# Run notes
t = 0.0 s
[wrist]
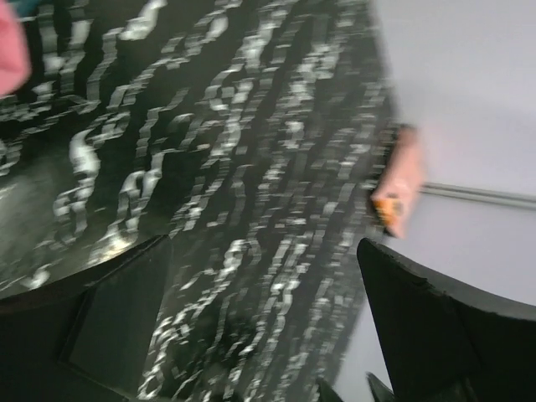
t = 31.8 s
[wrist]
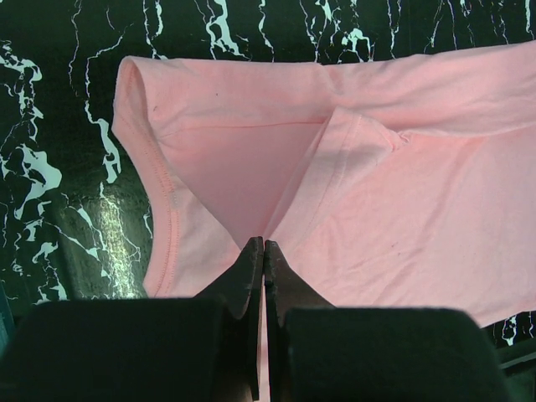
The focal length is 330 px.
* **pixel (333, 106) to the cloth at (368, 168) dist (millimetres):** 66
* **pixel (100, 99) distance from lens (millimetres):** 262
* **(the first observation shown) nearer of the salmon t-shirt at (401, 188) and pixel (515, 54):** pixel (515, 54)
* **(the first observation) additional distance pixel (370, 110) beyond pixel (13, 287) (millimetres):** 437
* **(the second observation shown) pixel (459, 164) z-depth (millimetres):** 365
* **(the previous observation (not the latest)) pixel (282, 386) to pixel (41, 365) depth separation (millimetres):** 520
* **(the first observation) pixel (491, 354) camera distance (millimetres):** 63
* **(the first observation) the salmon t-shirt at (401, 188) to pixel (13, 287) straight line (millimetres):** 786
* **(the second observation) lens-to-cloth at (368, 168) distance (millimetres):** 305
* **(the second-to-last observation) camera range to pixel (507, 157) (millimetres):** 770
